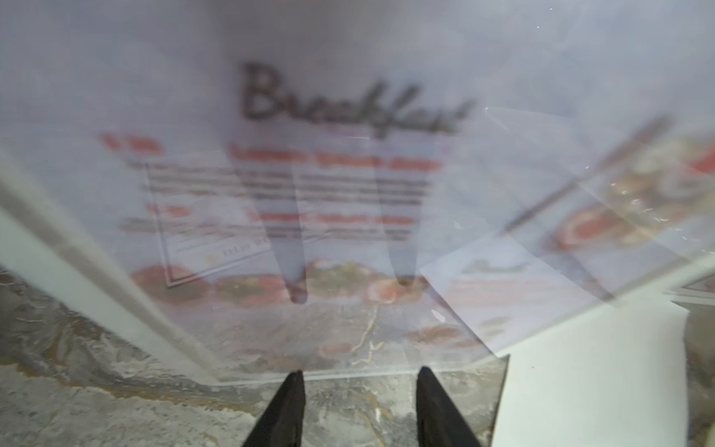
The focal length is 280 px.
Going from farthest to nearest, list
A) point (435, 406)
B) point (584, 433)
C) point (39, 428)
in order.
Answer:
1. point (584, 433)
2. point (39, 428)
3. point (435, 406)

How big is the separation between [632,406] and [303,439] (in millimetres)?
235

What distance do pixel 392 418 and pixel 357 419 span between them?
0.89 inches

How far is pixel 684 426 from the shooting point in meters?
0.208

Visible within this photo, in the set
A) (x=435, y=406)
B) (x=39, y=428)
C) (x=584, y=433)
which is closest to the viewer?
(x=435, y=406)

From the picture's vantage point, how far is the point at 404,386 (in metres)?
0.183

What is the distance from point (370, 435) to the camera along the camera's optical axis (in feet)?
0.562

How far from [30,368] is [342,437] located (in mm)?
173

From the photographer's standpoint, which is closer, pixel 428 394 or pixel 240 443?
pixel 428 394

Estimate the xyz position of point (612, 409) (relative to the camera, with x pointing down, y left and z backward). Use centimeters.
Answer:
(12.4, -18.2, -20.2)

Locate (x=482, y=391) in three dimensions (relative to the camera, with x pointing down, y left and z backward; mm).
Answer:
(105, -84, -190)

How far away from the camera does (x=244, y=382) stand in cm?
16.9

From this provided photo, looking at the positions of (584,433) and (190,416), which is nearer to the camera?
(190,416)

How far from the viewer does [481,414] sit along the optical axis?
0.186 m

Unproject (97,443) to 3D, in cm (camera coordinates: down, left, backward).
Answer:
(10.7, 13.5, -14.9)

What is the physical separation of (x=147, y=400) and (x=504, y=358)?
22.3 cm

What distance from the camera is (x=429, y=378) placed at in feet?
0.278

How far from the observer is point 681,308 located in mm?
239

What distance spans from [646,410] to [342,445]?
0.735 feet

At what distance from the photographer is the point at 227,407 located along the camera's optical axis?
163mm

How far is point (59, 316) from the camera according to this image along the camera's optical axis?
163mm

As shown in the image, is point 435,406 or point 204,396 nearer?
point 435,406

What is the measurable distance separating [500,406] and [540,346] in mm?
53
